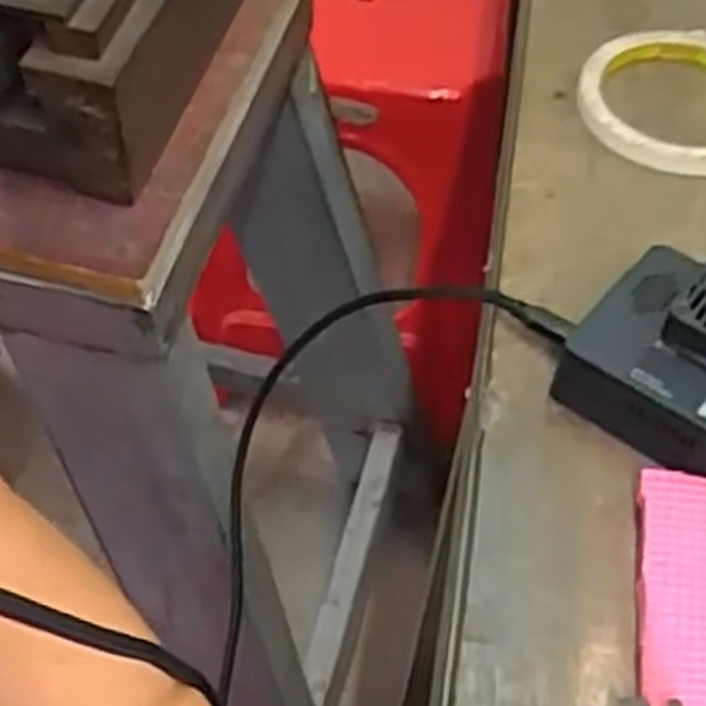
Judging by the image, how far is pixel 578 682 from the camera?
357 mm

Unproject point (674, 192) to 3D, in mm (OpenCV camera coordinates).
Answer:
(145, -72, 501)

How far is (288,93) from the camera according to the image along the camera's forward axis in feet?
2.32

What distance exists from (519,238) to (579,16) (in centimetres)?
16.3

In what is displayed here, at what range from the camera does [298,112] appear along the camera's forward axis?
0.72 metres

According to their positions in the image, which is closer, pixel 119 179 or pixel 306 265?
pixel 119 179

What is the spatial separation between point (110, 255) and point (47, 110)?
0.242 ft

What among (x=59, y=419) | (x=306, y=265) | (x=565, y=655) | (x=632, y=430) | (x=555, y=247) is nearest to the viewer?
(x=565, y=655)

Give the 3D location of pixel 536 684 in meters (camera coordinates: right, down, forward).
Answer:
(0.060, 0.111, 0.355)

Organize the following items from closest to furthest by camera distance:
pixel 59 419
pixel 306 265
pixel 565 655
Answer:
pixel 565 655 < pixel 59 419 < pixel 306 265

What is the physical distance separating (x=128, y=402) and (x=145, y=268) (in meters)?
0.11

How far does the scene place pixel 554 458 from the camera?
405 millimetres

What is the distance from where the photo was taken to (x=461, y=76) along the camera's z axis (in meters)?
1.06

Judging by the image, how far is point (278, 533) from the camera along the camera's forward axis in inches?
41.44

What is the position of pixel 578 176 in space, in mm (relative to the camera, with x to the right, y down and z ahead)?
(102, -80, 500)

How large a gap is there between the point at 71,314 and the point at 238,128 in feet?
0.50

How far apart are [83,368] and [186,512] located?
12.3 centimetres

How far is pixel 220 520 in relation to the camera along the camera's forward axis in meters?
0.65

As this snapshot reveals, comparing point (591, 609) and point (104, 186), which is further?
point (104, 186)

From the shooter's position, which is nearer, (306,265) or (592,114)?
(592,114)

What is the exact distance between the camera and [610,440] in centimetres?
40.7

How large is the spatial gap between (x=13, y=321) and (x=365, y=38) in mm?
609

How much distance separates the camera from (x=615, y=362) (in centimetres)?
39.9
